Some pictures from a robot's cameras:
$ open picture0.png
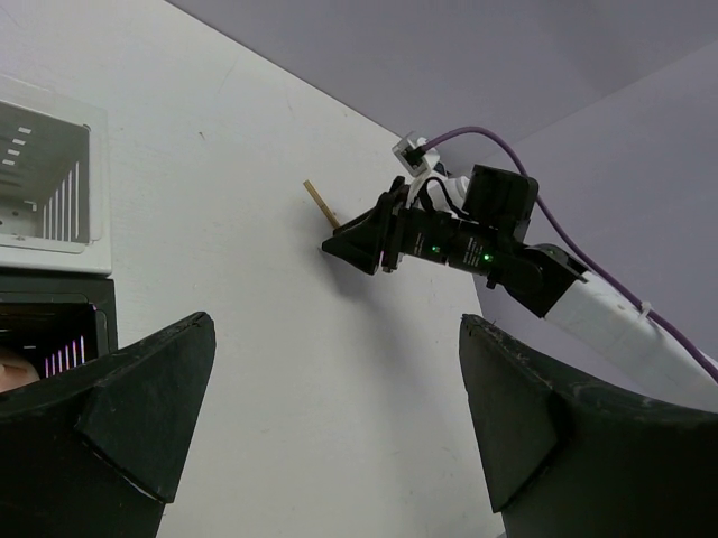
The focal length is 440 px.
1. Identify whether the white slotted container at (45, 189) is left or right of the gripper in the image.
Left.
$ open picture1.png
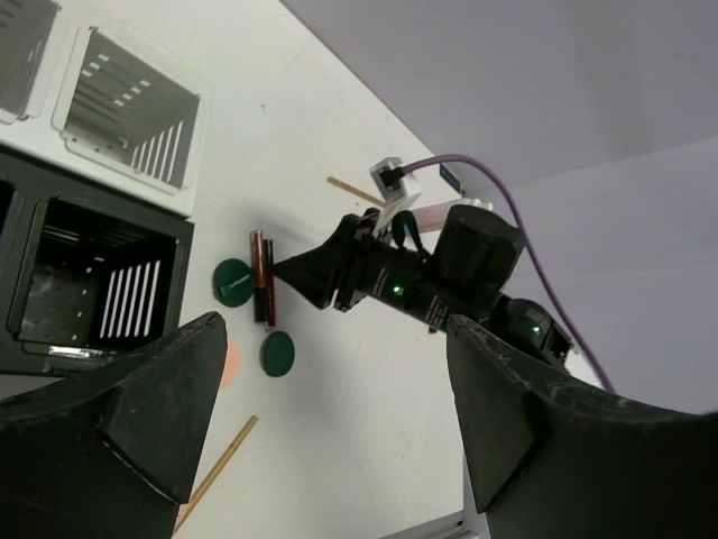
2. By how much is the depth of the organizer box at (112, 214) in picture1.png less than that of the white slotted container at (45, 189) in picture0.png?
1.6 in.
